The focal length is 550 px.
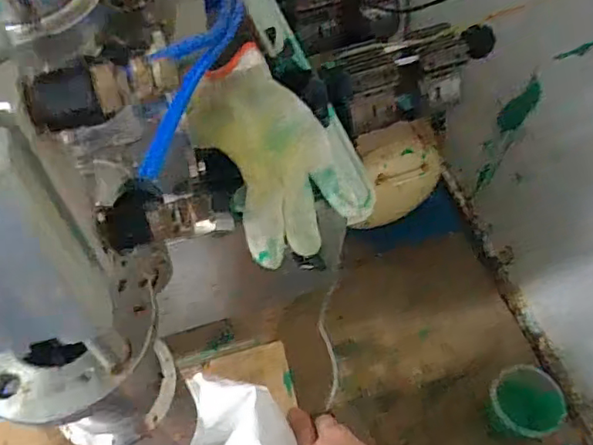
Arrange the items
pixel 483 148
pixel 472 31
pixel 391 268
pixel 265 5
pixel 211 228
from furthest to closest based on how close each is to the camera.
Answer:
pixel 391 268 → pixel 483 148 → pixel 472 31 → pixel 265 5 → pixel 211 228

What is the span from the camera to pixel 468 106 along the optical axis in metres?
1.31

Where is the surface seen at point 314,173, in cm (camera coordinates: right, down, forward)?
(1.2, -3.5, 39.7)

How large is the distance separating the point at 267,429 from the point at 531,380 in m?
0.88

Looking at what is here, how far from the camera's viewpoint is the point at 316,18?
3.767 feet

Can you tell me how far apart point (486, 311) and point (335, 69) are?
717mm

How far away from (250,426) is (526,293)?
1.00 m

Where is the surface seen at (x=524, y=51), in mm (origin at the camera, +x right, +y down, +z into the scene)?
(440, -331, 1094)

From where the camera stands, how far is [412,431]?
1.17 meters

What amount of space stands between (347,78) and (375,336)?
617 mm

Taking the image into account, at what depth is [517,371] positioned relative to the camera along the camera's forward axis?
118.0cm

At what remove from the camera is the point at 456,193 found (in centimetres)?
145.1

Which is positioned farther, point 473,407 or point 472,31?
point 473,407

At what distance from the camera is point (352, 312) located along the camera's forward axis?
4.858ft

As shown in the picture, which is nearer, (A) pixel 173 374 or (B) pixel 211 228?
(A) pixel 173 374

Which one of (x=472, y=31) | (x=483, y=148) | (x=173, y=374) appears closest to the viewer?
(x=173, y=374)

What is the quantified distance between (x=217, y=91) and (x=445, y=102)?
0.80 meters

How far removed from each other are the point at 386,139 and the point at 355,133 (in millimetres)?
96

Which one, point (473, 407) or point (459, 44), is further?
point (473, 407)

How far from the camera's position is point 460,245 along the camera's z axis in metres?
1.41

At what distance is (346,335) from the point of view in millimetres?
1468

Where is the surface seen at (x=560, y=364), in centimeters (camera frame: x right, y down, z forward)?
(57.2, 30.7, 123.7)

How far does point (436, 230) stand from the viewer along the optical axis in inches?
56.12
